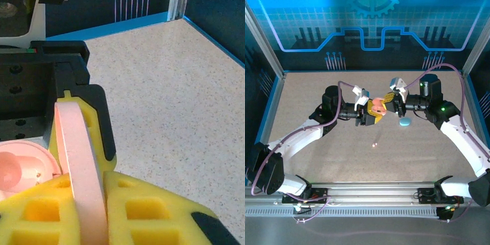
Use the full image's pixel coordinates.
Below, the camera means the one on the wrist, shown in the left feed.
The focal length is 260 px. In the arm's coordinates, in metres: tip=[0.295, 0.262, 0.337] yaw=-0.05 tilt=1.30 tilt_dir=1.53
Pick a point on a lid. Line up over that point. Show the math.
Lid: pixel (76, 165)
Going straight down, the gripper lands at: (94, 184)
Offset right in the image ≈ -0.005 m
Offset up in the image ≈ -0.005 m (measured parallel to the ground, though from here the point appears above the landing spot)
Image right, in the arm's axes = (cos(yaw), sin(yaw)) = (cos(-0.05), sin(-0.05)) = (0.999, -0.050)
Image up, in the arm's axes = (-sin(yaw), cos(yaw)) = (0.050, 0.999)
Move = offset right × image right + offset up × image up = -0.005 × (0.999, -0.050) + (-0.005) × (0.050, 0.999) = (-0.005, -0.005) m
New position = tip + move = (0.295, 0.262) + (-0.005, -0.005) = (0.290, 0.257) m
Length of the move = √((-0.005)² + (-0.005)²) = 0.007 m
Already lined up (within 0.02 m)? 0.007 < 0.02, so yes
